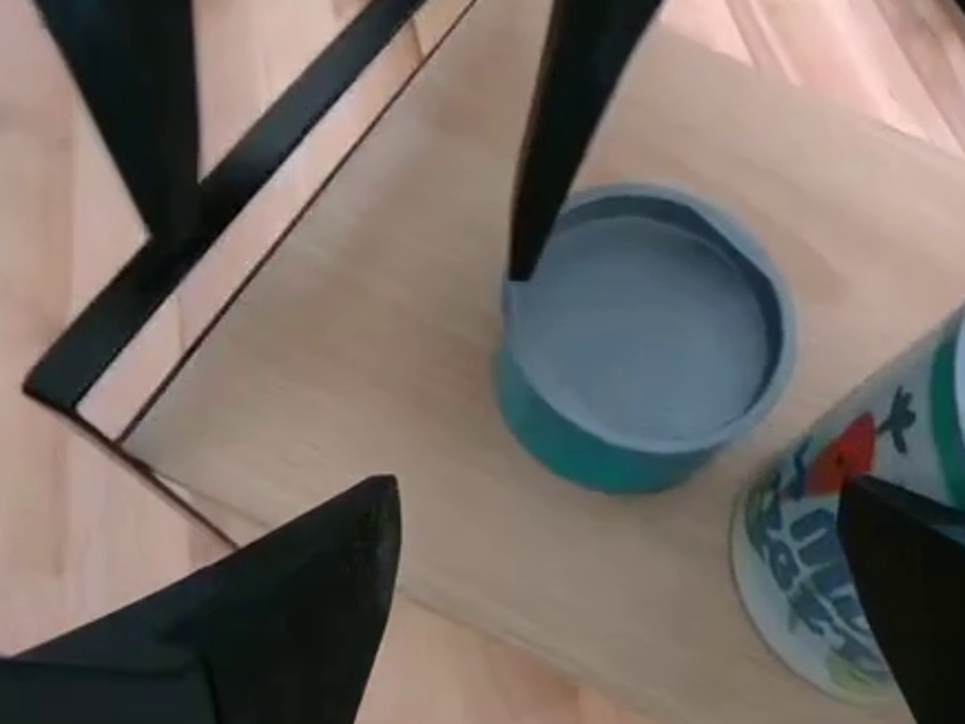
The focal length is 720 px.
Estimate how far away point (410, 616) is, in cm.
28.9
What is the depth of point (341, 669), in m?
0.084
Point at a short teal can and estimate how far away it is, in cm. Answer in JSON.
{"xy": [640, 339], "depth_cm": 16.1}
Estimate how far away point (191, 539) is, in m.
0.289
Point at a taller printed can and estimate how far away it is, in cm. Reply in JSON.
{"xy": [817, 556], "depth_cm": 13.0}
